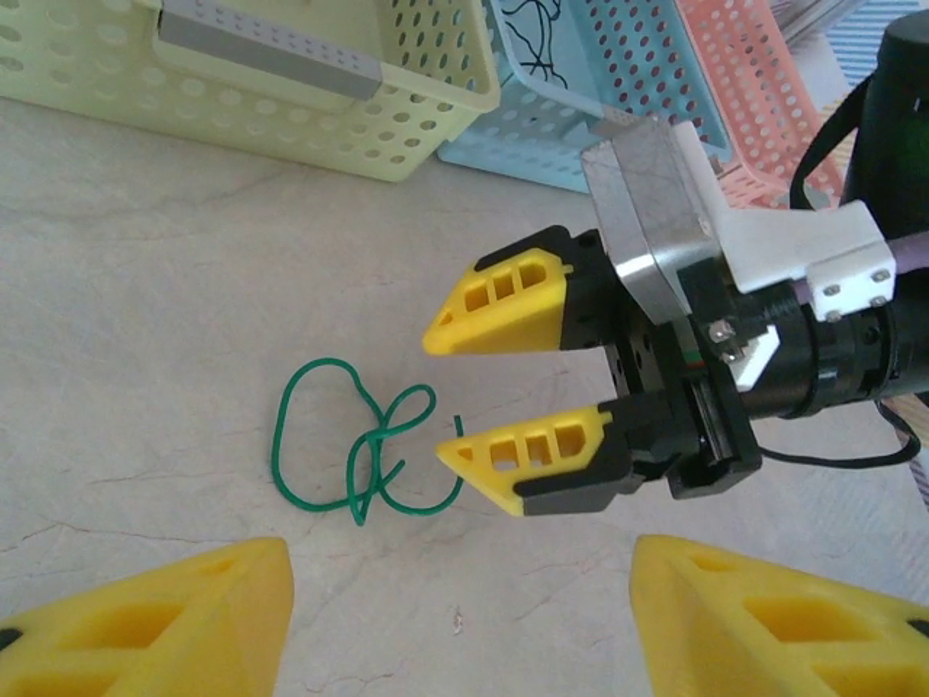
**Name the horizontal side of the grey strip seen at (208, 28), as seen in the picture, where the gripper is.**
Right.

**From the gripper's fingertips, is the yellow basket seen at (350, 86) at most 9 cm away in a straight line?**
No.

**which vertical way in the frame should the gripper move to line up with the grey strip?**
Up.

